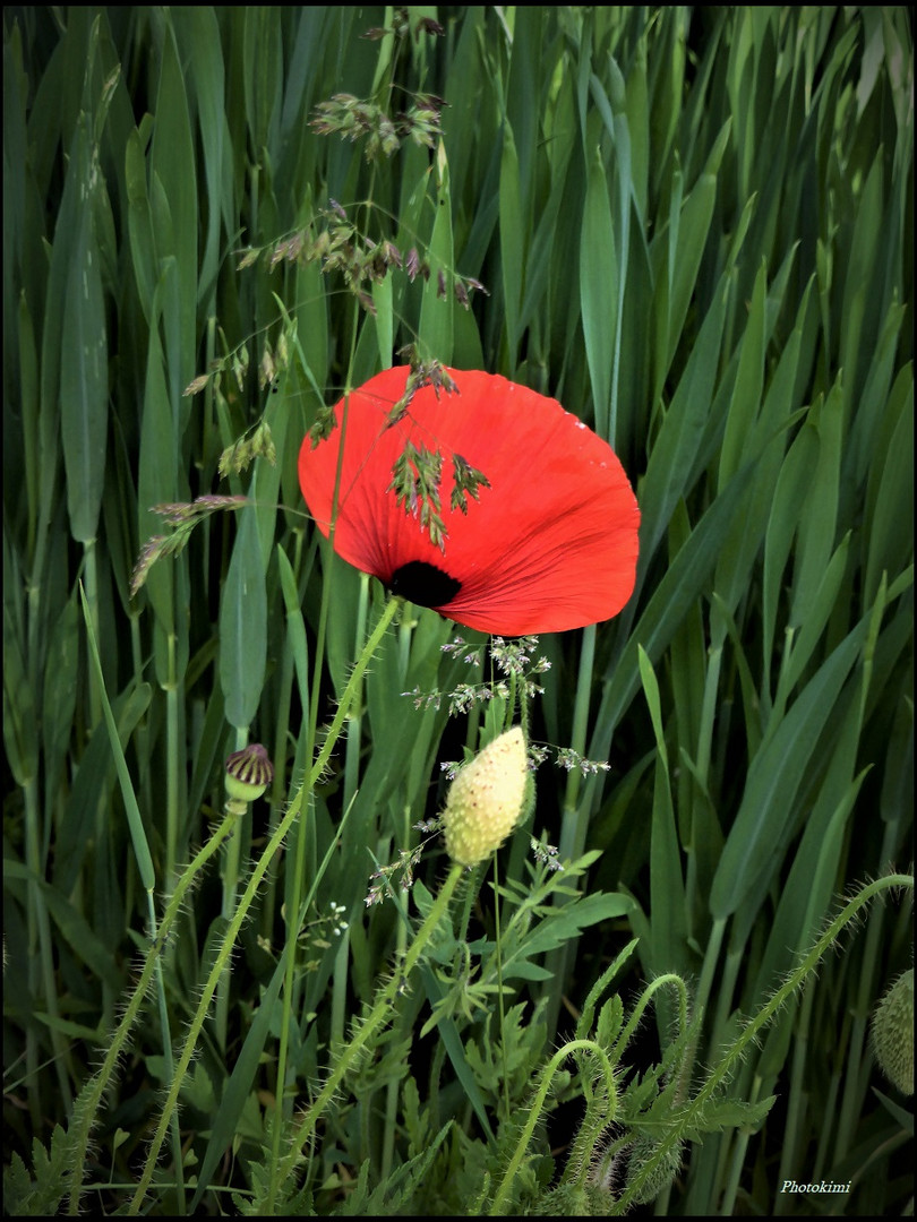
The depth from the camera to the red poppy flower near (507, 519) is 12 inches.
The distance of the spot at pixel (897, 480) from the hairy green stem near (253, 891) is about 6 inches.
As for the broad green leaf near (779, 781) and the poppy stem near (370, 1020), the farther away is the broad green leaf.
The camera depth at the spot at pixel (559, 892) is 13 inches.
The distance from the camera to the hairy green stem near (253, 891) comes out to 11 inches.
